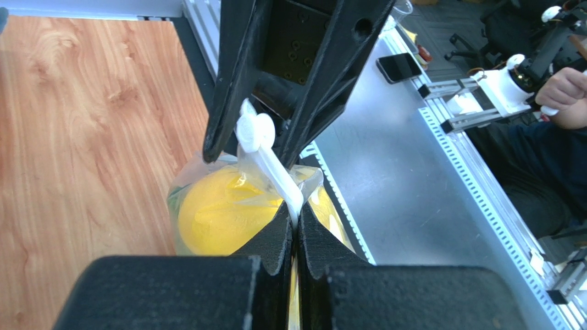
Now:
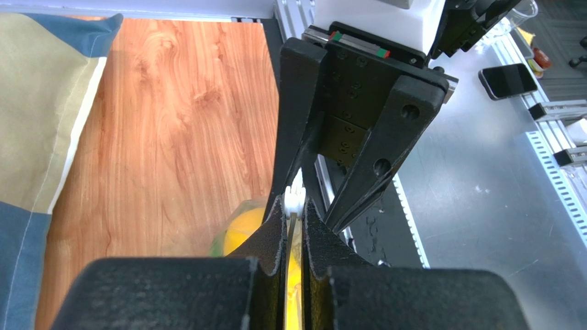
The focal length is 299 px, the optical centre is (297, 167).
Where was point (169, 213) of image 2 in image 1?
[97, 218]
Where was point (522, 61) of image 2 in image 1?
[408, 51]
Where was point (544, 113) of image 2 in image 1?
[429, 92]
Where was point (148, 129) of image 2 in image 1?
[58, 134]
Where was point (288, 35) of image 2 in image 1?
[200, 33]
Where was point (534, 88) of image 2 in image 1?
[420, 72]
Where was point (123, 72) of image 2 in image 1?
[14, 74]
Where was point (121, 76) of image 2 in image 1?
[13, 78]
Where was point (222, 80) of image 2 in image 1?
[137, 79]
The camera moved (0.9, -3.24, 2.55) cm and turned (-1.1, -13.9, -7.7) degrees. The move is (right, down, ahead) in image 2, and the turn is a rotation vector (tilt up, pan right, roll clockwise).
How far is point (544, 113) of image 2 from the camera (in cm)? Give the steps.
Same point in image 1: (429, 92)
Lens distortion: small
With the camera's turn undone = (429, 92) rotated by (1.1, 13.9, 7.7) degrees = (541, 100)
Shift in y = 100 − 113 = -13 px
Pixels from centre = 100 − 167 = -67 px
Depth = (focal length × move down − pixels from centre × move ahead) / shift = (299 × (-3.24) − (-67) × 2.55) / (-13) = (-968.76 − (-170.85)) / (-13) = -797.91 / (-13) = 61.4 cm
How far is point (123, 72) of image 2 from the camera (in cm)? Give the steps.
Same point in image 1: (14, 74)
Lens distortion: small
With the camera's turn undone = (14, 74) rotated by (1.1, 13.9, 7.7) degrees = (138, 56)
Shift in y = 56 − 72 = -16 px
Pixels from centre = 56 − 167 = -111 px
Depth = (focal length × move down − pixels from centre × move ahead) / shift = (299 × (-3.24) − (-111) × 2.55) / (-16) = (-968.76 − (-283.05)) / (-16) = -685.71 / (-16) = 42.9 cm
